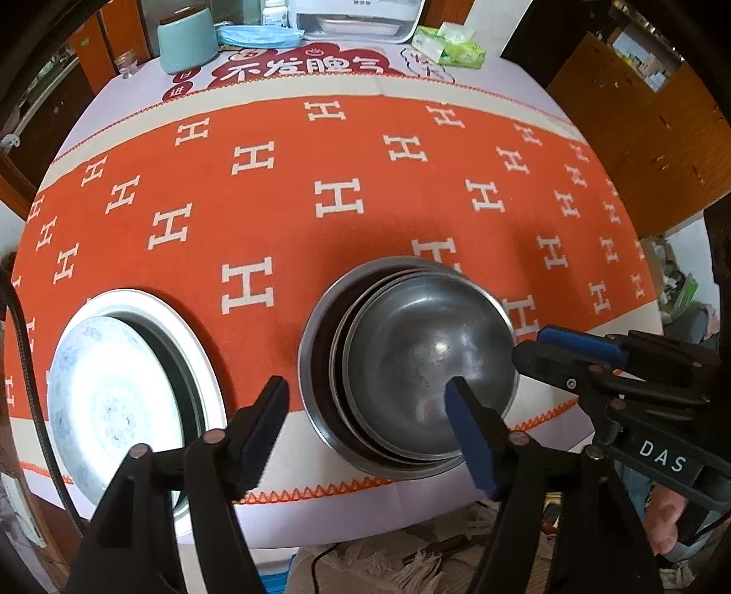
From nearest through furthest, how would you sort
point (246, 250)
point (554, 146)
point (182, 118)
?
point (246, 250) → point (182, 118) → point (554, 146)

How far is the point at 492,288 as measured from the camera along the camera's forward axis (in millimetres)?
259

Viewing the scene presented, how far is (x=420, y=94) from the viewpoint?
332 millimetres

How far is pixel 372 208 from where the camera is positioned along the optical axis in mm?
259

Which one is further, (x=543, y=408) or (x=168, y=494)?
(x=543, y=408)

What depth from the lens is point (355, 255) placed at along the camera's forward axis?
243mm

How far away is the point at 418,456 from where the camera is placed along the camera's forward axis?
0.471 ft

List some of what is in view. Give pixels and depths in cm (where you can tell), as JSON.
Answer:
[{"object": "green tissue pack", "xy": [450, 46]}, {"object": "pale teal cup", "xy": [187, 41]}, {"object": "larger white plate", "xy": [182, 329], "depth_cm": 18.6}]

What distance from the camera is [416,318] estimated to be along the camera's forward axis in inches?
6.68

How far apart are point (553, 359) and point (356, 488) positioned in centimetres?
17.5

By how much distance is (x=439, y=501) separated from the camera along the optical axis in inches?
7.88

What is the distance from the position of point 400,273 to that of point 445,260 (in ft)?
0.315

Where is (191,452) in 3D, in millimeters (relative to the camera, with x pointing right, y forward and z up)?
(-49, 61, -41)

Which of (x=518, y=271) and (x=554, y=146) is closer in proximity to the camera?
(x=518, y=271)

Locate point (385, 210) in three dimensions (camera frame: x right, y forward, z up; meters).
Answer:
(0.022, 0.261, 0.096)

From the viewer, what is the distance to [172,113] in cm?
25.9

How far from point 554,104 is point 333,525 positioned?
0.915m

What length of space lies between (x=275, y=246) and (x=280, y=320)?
0.217ft
